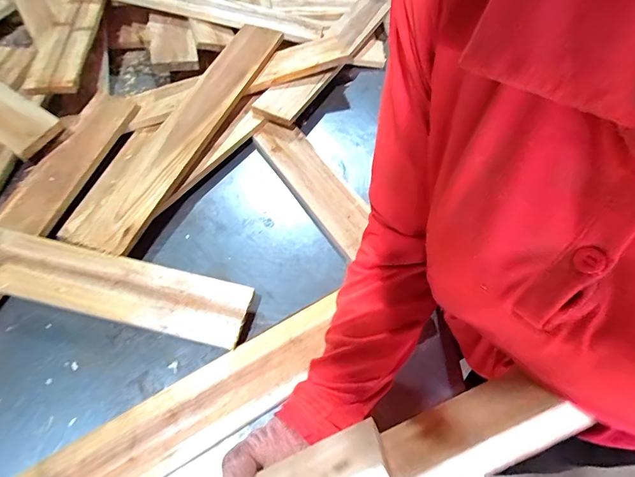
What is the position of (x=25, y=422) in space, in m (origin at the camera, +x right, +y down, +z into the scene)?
(-0.329, 0.207, 0.410)

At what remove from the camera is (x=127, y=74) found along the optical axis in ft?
2.470

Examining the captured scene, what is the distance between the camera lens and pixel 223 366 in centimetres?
42.7

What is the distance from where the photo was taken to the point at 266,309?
489 mm

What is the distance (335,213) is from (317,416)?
1.009 feet

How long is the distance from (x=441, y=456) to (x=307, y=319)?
0.830 ft

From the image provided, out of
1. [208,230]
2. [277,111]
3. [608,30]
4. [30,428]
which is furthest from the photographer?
[277,111]

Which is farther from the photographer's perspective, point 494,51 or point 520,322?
point 520,322

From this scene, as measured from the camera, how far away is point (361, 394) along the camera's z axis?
32.6cm

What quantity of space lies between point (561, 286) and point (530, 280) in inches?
0.54

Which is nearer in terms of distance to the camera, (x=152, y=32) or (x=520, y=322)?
(x=520, y=322)

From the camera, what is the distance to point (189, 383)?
41.8 cm

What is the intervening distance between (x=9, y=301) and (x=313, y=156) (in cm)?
47.4

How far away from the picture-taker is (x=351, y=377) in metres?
0.329

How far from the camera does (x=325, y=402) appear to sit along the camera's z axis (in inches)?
12.79

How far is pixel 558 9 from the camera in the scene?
0.133m

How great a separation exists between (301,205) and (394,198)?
29.3cm

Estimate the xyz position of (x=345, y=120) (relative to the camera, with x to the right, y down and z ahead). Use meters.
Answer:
(0.053, -0.224, 0.691)

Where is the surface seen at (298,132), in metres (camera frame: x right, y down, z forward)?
(-0.034, -0.191, 0.656)

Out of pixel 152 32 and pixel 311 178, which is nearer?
pixel 311 178

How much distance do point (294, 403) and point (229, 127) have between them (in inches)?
18.22

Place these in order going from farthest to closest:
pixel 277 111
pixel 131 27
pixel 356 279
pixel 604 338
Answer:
pixel 131 27, pixel 277 111, pixel 356 279, pixel 604 338

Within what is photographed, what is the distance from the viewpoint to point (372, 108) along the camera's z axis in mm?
712
